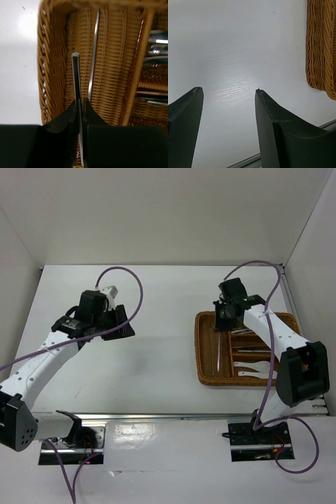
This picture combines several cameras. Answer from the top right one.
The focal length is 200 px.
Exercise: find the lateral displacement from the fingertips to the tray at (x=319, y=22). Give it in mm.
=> 152 mm to the right
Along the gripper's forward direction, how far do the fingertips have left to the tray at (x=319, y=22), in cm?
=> 20.6 cm
